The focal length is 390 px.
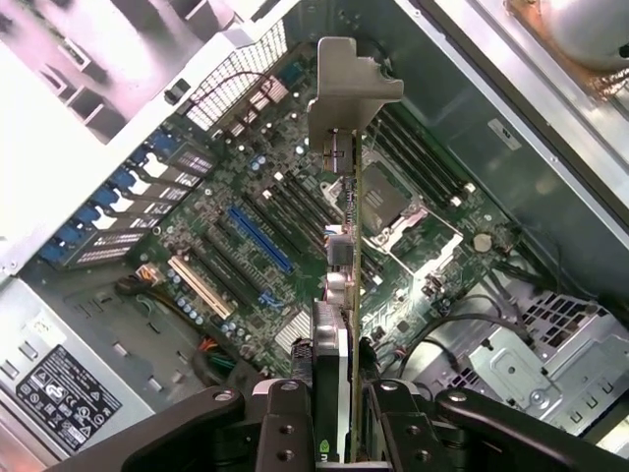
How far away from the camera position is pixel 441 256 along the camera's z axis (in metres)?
0.367

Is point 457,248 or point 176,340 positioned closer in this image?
point 176,340

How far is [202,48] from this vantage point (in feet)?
0.859

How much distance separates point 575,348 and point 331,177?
10.90 inches

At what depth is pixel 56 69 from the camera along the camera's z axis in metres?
0.422

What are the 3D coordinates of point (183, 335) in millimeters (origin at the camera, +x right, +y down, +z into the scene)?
(-134, 98, 397)

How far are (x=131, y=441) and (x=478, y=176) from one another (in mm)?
397

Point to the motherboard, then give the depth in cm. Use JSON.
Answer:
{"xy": [236, 187], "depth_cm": 41.5}

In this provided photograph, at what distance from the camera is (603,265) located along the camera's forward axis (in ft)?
1.065

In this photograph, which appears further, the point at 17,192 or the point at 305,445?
the point at 17,192

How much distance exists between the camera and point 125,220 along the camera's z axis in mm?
340

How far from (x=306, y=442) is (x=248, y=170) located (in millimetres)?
361

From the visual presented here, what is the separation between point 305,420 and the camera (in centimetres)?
8.8

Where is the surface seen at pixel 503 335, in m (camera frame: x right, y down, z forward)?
(0.167, 0.084, 0.338)

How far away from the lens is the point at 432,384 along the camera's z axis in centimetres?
43.6

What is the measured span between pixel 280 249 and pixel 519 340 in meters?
0.243

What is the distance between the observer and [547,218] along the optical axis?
13.44 inches

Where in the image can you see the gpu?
[344,226]

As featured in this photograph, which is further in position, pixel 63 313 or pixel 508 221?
pixel 508 221
